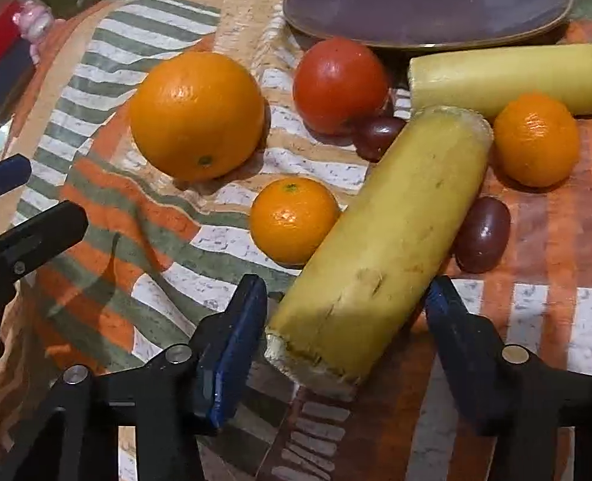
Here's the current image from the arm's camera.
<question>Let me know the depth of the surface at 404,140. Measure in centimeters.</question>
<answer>approximately 11.9 cm</answer>
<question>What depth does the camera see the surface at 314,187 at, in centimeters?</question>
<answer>approximately 12.9 cm</answer>
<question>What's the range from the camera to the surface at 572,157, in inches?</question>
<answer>approximately 4.1 in</answer>
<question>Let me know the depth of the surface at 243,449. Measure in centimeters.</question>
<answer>approximately 9.0 cm</answer>
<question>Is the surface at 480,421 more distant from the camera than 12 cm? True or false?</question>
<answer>false</answer>
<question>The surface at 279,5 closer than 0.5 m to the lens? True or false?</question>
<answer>true</answer>
